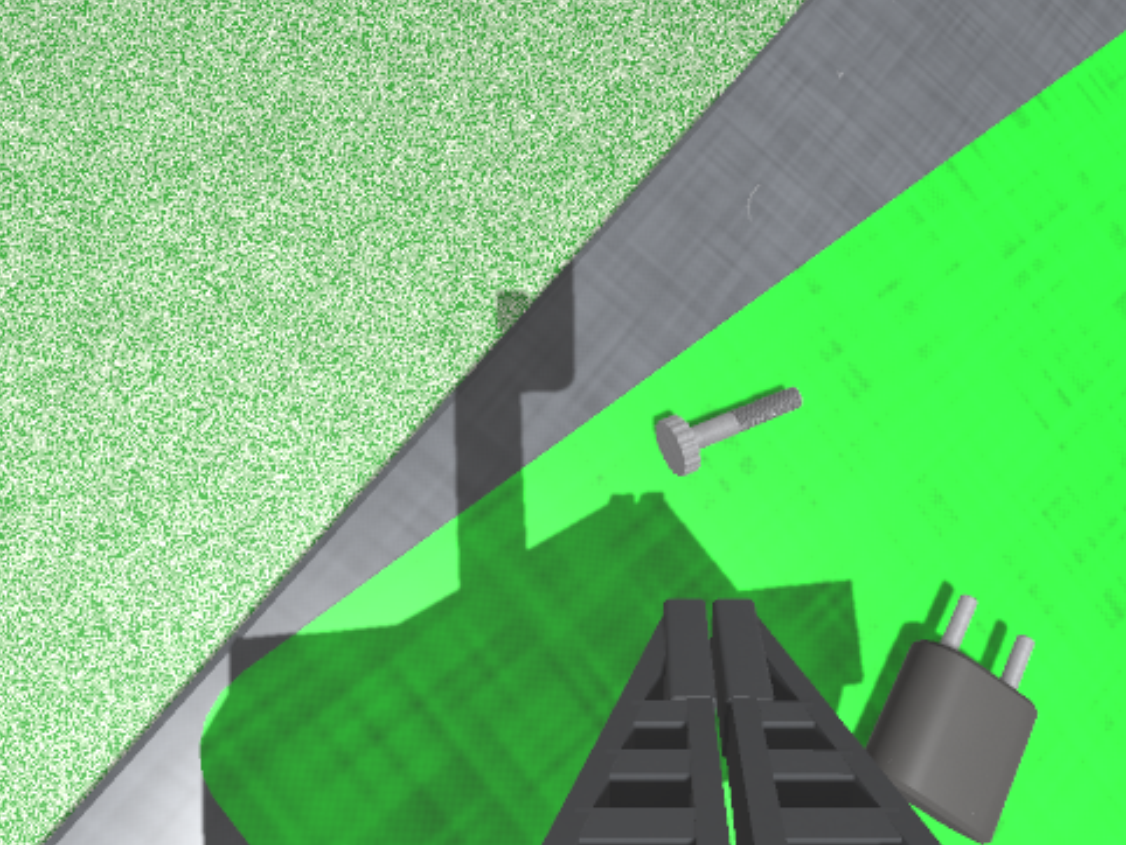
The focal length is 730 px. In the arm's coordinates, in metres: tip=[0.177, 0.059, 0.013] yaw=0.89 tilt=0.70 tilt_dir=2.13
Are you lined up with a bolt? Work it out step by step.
Bolt: pixel (687, 442)
Where the gripper would land if lowered vertically: (613, 611)
Error right in the picture ≈ 0.014 m
Error up in the picture ≈ 0.038 m
Picture right, in the arm's axes = (cos(yaw), sin(yaw)) = (cos(0.89), sin(0.89)) = (0.629, 0.777)
Picture up, in the arm's axes = (-sin(yaw), cos(yaw)) = (-0.777, 0.629)
Move = error right · picture right + error up · picture up = 0.014 · (0.629, 0.777) + 0.038 · (-0.777, 0.629) = (-0.021, 0.035) m
Goal = tip + move = (0.177, 0.059) + (-0.021, 0.035) = (0.156, 0.094) m
Distance to move = √((-0.021)² + 0.035²) = 0.041 m
Lined up (within 0.02 m)? 0.041 ≥ 0.02, so no
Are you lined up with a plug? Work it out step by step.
Plug: pixel (956, 729)
Where the gripper would land if lowered vertically: (613, 611)
Error right in the picture ≈ 0.076 m
Error up in the picture ≈ -0.026 m
Picture right, in the arm's axes = (cos(yaw), sin(yaw)) = (cos(0.89), sin(0.89)) = (0.629, 0.777)
Picture up, in the arm's axes = (-sin(yaw), cos(yaw)) = (-0.777, 0.629)
Move = error right · picture right + error up · picture up = 0.076 · (0.629, 0.777) + (-0.026) · (-0.777, 0.629) = (0.068, 0.043) m
Goal = tip + move = (0.177, 0.059) + (0.068, 0.043) = (0.245, 0.102) m
Distance to move = √(0.068² + 0.043²) = 0.080 m
Lined up (within 0.02 m)? 0.080 ≥ 0.02, so no
